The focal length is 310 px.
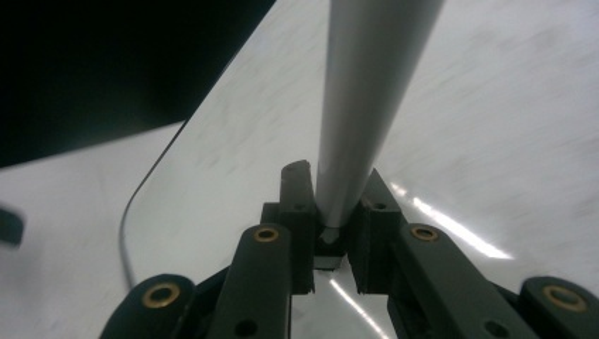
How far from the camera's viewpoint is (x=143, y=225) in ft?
0.68

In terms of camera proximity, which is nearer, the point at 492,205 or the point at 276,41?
the point at 492,205

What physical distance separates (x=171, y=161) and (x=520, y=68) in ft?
0.67

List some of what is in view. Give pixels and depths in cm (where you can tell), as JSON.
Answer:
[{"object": "marker", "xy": [368, 91]}, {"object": "whiteboard", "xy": [495, 141], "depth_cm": 9.9}]

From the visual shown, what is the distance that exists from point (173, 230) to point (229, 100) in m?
0.09

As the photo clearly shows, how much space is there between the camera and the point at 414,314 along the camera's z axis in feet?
0.22

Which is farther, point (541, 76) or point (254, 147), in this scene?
point (254, 147)

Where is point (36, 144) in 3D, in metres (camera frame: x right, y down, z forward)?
(-0.334, -0.031, 0.387)

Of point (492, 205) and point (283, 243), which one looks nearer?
point (283, 243)

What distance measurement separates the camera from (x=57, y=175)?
33.9 cm

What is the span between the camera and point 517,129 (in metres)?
0.10

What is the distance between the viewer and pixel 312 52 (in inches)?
6.79

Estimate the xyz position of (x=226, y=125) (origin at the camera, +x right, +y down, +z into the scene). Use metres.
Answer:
(-0.046, -0.028, 0.195)

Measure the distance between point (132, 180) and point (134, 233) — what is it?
140 mm

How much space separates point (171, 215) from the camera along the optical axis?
19.0cm

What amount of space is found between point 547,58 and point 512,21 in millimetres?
22

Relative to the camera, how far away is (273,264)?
61 millimetres

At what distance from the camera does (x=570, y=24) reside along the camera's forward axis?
9.9 centimetres
